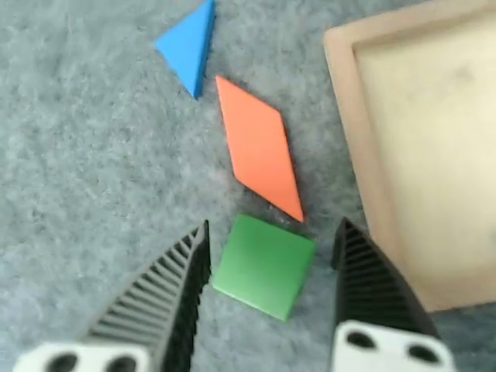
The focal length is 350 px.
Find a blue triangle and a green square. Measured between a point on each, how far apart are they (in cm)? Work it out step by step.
Blue triangle: pixel (187, 44), depth ≈ 16.2 cm
Green square: pixel (263, 264), depth ≈ 14.6 cm
Offset across the image ≈ 10.4 cm
Depth offset = 16.2 - 14.6 = 1.6 cm
Straight-line distance = √(offset across the image² + depth offset²) = √(10.4² + 1.6²) = 10.5 cm
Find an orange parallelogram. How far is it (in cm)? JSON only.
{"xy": [259, 146], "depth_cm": 15.1}
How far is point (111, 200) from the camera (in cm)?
17.2
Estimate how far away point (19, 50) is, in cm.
18.8
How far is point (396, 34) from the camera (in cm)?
14.7
